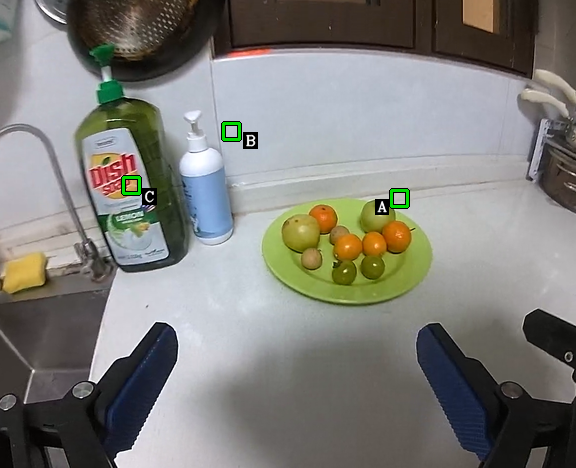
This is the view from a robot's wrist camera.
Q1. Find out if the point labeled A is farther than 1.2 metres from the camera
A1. Nope.

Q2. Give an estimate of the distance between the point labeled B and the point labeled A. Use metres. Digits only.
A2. 0.312

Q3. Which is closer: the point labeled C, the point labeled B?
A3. point labeled C

